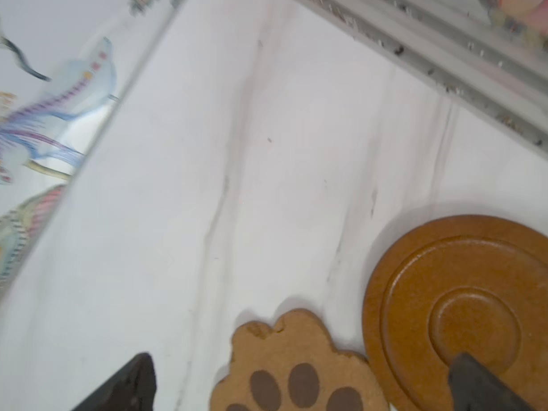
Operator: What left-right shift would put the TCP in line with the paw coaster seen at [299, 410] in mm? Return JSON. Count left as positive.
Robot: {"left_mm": -2}
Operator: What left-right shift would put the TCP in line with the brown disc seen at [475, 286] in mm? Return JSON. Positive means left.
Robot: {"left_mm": -92}
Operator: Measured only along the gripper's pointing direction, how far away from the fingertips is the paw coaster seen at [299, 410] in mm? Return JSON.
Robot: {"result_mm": 46}
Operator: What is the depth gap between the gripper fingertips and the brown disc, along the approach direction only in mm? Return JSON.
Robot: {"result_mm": 55}
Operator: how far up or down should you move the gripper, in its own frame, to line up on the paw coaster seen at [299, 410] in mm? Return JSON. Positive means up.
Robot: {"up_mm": -100}
